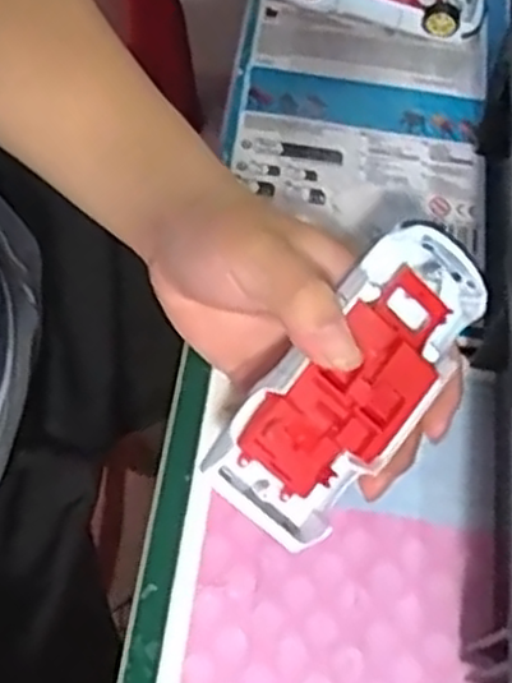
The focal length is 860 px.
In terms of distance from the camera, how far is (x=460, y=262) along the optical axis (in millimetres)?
342

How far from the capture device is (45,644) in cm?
47.6

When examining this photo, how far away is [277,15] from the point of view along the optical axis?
1.599 feet

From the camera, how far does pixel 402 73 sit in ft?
1.572

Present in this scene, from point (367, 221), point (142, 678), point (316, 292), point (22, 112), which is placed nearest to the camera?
point (316, 292)

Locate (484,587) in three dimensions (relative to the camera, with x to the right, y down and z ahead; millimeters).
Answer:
(94, 101, 370)

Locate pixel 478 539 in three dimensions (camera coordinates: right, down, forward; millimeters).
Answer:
(94, 83, 378)

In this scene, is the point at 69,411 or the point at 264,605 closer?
the point at 264,605

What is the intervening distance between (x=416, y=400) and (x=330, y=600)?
3.69 inches

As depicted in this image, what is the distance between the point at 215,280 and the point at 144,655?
151mm

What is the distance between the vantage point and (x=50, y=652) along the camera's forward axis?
0.475 metres

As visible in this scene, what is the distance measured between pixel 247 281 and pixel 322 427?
0.064 meters

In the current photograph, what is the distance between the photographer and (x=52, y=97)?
39.4cm

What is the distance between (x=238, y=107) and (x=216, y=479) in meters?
0.223

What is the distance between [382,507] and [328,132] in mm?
199

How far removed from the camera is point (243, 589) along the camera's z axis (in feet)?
1.199

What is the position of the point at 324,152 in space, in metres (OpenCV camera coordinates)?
(0.037, -0.100, 0.451)

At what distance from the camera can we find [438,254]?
0.348 meters

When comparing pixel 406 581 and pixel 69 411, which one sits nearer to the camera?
pixel 406 581

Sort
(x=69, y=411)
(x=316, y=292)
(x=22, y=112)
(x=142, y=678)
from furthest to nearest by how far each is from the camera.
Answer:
(x=69, y=411) > (x=22, y=112) > (x=142, y=678) > (x=316, y=292)

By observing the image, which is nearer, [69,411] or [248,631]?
[248,631]

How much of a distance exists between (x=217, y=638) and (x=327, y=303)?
0.477ft

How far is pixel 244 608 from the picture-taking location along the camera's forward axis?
363mm
